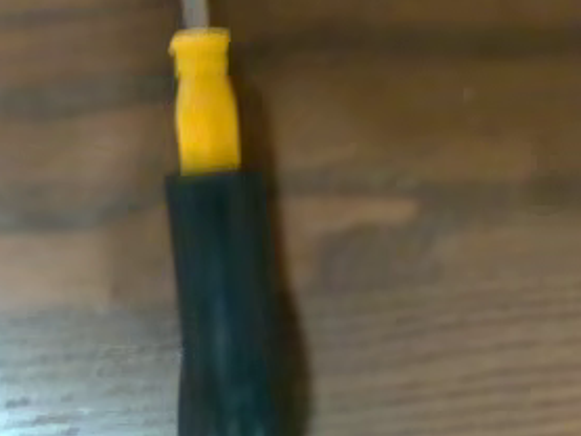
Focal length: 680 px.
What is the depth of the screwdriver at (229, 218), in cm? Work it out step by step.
Actual size ≈ 1.8 cm
Endpoints: (171, 224), (269, 215)
Size in the image = √((269 - 171)² + (224 - 215)²) = 98 px
Distance from the camera = focal length × actual size / size in the image = 680 × 1.8 / 98 = 12.5 cm
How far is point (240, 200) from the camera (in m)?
0.119
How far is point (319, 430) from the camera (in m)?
0.142
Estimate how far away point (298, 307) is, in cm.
13.7
